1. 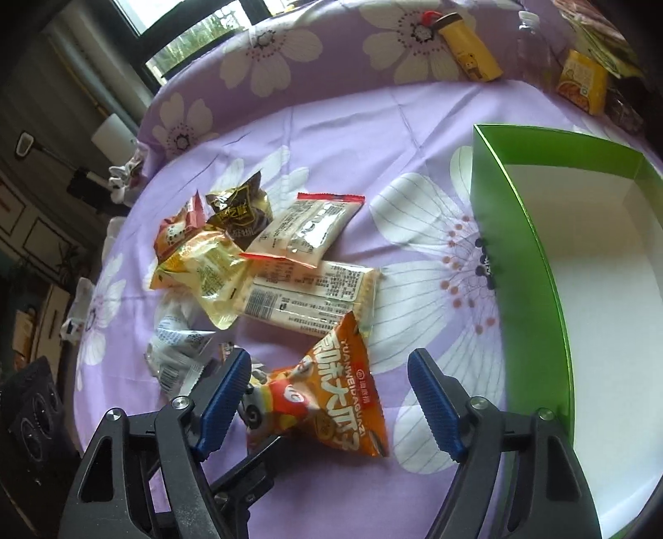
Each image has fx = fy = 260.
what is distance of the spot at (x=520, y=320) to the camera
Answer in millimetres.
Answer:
100 mm
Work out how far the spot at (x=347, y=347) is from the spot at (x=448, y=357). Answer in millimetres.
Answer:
64 mm
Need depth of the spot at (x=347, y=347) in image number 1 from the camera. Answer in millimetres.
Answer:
120 mm
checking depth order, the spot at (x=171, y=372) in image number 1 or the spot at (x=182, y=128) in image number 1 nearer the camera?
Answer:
The spot at (x=171, y=372) in image number 1
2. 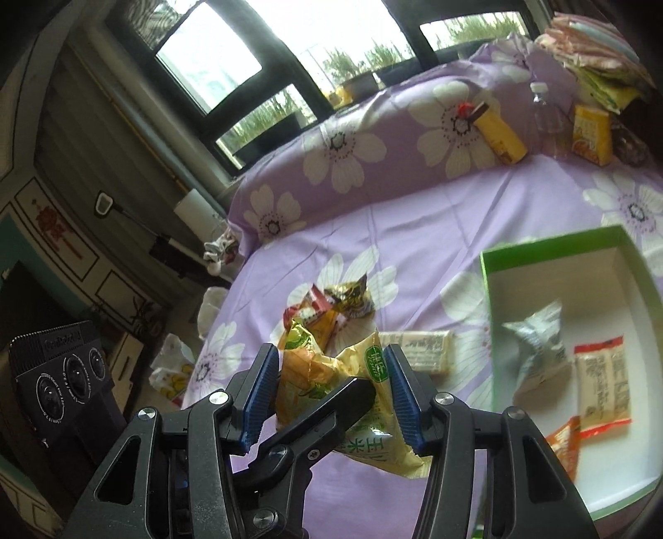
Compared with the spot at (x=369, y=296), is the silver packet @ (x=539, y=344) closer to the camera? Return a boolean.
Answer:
True
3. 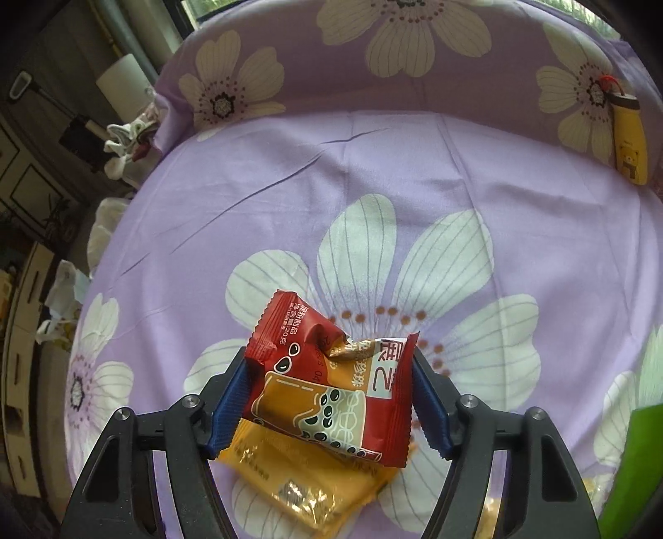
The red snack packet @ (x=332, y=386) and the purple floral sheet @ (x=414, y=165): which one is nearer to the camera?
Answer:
The red snack packet
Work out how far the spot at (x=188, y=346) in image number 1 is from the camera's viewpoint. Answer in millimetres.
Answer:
167 mm
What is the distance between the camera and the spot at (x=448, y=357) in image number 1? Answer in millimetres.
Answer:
134 mm
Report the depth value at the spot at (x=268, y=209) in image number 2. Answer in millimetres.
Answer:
723 mm
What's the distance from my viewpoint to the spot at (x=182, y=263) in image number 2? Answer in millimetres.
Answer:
1314 mm
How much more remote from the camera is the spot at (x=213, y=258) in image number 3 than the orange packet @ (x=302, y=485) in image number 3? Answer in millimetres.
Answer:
98 mm
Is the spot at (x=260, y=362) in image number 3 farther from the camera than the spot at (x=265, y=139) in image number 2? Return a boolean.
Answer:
False
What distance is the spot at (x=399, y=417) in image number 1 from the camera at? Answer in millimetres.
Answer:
126 mm
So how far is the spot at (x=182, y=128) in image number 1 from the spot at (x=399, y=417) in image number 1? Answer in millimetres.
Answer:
691 mm
